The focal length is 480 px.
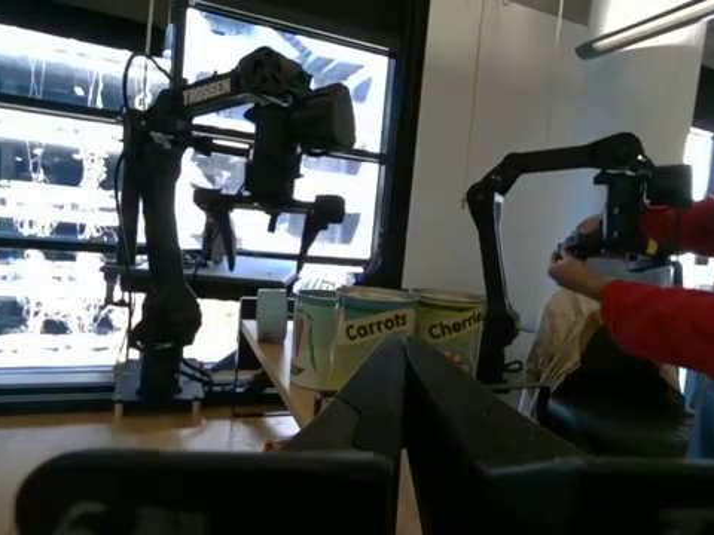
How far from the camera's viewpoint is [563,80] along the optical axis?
2.72m

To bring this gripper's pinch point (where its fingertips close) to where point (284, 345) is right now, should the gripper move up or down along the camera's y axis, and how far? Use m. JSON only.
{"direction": "down", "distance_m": 0.075}

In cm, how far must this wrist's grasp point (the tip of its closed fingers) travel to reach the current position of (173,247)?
67.7

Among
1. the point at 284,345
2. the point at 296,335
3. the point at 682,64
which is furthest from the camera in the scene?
the point at 682,64

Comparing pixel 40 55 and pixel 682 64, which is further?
pixel 682 64

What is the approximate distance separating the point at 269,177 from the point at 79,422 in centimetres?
43.0

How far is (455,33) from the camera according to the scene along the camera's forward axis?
2589 millimetres

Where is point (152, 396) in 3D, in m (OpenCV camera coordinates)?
(-0.303, 0.190, 0.704)

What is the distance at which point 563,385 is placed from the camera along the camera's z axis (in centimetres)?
162.8

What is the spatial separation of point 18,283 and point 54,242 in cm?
26.9

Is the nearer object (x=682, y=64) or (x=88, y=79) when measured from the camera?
(x=88, y=79)

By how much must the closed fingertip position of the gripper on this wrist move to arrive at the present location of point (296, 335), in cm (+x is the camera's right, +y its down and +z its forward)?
(-6.5, 4.2, 33.6)

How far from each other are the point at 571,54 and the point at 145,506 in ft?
10.50

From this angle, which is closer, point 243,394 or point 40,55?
point 243,394

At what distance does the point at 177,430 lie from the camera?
659 mm

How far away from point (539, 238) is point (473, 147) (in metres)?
0.61

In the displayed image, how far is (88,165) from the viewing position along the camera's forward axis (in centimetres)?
246.7

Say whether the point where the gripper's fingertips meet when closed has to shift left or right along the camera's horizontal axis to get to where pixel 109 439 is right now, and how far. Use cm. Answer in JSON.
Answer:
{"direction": "left", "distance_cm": 32.9}

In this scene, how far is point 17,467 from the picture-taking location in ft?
1.71

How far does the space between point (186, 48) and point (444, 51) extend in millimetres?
1320

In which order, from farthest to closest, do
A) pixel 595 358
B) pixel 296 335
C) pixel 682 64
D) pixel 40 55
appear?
pixel 682 64 > pixel 40 55 > pixel 595 358 > pixel 296 335

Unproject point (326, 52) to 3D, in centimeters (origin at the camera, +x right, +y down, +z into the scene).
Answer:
(-12.4, -86.6, 193.9)

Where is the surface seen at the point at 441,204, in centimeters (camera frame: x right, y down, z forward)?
(46.0, -34.7, 265.3)

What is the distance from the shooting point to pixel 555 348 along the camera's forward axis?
1667 millimetres

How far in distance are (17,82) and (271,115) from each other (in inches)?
97.97

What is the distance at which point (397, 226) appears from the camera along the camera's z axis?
0.87m

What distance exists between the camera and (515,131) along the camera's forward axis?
2.69 metres
